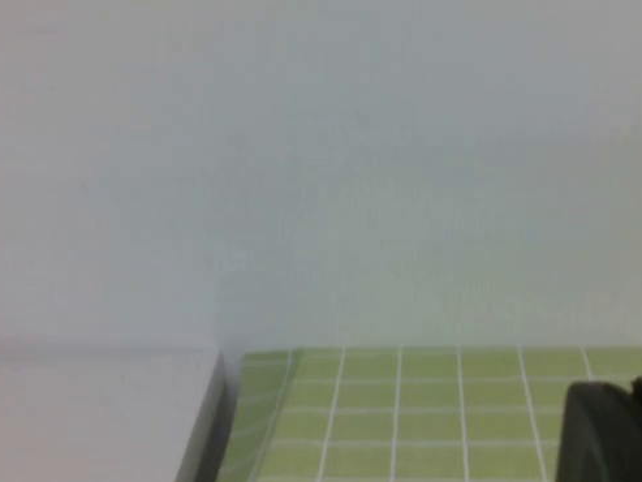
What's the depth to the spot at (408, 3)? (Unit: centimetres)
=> 47.7 cm.
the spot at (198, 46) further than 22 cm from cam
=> Yes.
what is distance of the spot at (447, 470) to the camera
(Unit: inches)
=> 18.7 in.
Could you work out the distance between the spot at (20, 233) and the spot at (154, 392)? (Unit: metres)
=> 0.151 m.
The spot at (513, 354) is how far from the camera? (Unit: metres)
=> 0.574 m.
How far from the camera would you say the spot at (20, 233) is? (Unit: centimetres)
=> 57.7 cm.
